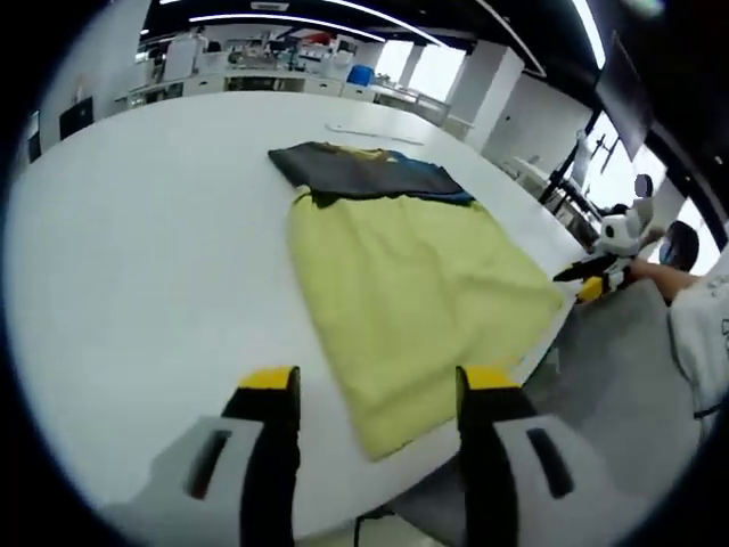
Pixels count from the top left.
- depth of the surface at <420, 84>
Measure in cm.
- 461.9 cm
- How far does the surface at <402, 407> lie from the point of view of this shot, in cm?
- 14.2 cm
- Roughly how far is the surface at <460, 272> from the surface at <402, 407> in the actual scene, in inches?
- 6.4 in
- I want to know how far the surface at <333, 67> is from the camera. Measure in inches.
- 71.7 in
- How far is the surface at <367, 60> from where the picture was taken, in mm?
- 5011 mm
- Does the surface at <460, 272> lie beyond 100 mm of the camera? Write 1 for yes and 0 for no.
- 1
